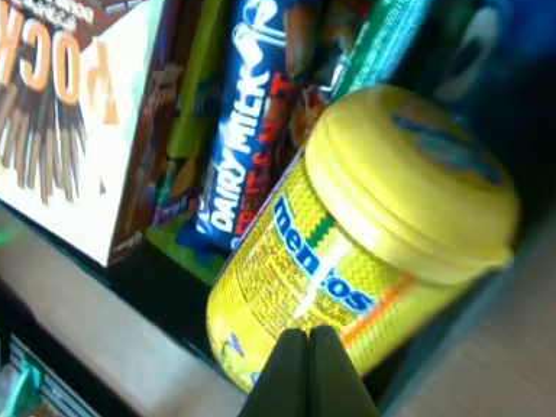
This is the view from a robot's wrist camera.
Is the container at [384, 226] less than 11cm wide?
Yes

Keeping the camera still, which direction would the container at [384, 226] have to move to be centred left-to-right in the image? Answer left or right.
Left

